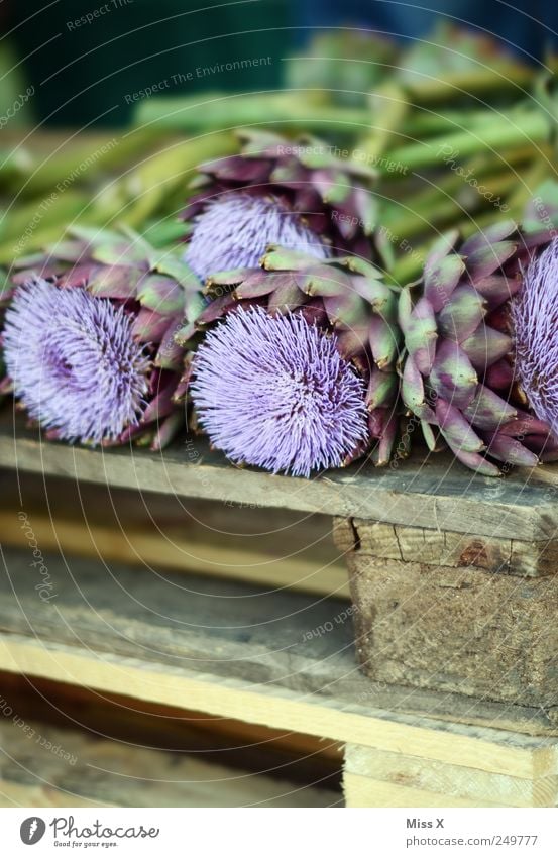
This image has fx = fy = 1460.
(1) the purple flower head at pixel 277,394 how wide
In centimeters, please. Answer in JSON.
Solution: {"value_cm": 9.7}
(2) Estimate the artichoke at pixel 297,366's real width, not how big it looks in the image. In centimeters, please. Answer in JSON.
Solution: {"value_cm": 12.1}
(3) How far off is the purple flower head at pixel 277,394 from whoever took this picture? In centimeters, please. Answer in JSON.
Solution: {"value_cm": 76.8}
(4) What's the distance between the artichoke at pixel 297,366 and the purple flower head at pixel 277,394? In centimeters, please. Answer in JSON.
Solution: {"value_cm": 1.8}
